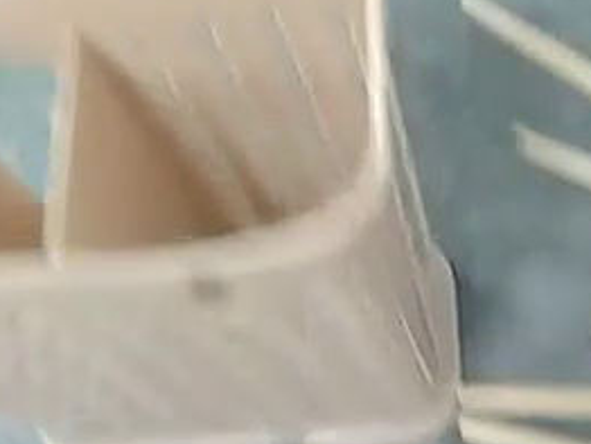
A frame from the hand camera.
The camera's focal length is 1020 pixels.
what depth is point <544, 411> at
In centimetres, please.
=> 31.4 centimetres
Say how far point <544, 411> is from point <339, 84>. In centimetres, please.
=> 12.2 centimetres
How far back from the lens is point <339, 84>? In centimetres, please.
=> 28.0 centimetres
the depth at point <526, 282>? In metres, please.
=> 0.337 metres
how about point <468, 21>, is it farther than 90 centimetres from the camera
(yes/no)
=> no
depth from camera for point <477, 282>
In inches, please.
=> 13.4 inches
